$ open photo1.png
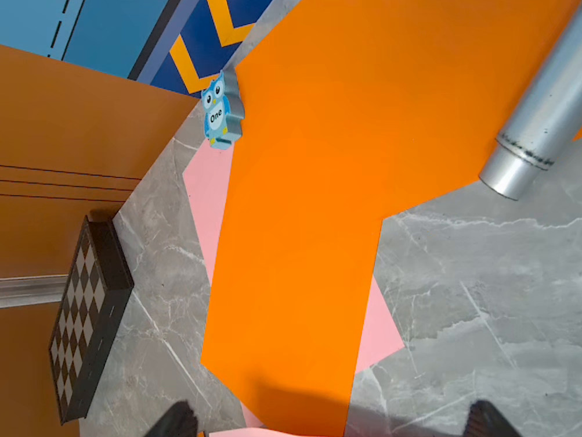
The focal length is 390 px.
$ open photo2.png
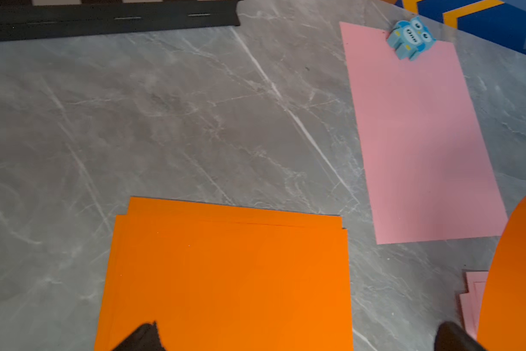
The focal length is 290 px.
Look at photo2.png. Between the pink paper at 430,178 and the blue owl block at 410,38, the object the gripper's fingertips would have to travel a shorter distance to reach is the pink paper.
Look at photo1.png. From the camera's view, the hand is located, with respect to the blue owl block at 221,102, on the right.
